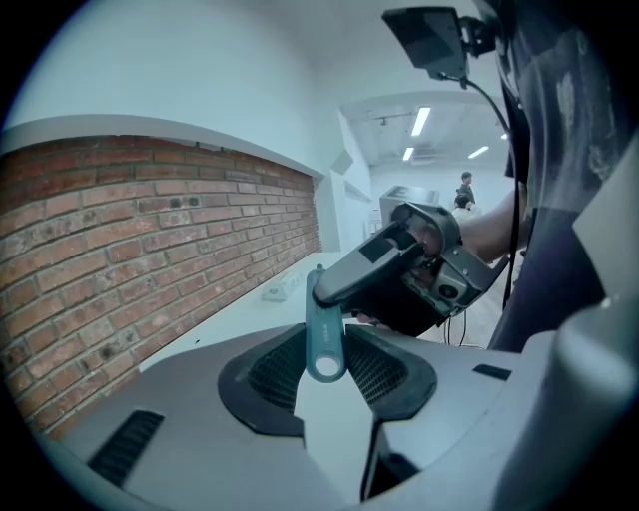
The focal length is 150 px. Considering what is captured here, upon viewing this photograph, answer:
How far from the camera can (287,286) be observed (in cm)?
55.1

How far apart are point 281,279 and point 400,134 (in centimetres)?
439.3

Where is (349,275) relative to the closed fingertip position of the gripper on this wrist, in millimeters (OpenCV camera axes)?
(12, -36, 3)

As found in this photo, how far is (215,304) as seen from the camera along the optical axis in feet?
1.642

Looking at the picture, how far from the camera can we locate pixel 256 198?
719 mm

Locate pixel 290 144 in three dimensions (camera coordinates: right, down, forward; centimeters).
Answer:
(-19.5, -63.7, 75.8)

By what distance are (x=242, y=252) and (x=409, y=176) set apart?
5.430m

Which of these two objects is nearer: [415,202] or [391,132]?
[415,202]

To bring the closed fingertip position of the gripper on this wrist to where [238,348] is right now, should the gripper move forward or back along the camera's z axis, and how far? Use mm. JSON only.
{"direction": "back", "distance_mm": 42}

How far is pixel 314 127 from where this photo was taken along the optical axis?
104.1 centimetres

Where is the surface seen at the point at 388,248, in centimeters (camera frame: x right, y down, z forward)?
(5.3, -0.4, 11.7)

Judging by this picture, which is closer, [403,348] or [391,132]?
[403,348]

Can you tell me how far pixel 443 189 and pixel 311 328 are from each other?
18.920 ft

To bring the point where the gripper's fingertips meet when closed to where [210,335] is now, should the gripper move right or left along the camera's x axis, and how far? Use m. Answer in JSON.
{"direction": "left", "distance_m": 0.353}

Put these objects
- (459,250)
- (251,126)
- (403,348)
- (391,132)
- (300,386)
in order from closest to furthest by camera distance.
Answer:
(403,348) → (459,250) → (300,386) → (251,126) → (391,132)

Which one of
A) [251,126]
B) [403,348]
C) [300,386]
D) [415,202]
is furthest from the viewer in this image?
[251,126]

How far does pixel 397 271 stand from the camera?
0.427 ft

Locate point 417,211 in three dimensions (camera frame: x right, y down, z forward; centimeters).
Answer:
(8.2, -3.6, 11.6)

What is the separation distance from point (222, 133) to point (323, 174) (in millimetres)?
929

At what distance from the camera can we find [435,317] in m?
0.119

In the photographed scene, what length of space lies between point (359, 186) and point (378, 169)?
2.534 meters

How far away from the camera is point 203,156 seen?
17.27 inches

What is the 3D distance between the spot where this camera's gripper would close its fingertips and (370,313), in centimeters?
4.7

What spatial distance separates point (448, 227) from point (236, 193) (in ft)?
2.481

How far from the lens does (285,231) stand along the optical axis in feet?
3.092

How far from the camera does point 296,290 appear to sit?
611 millimetres

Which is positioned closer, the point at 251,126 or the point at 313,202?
the point at 251,126
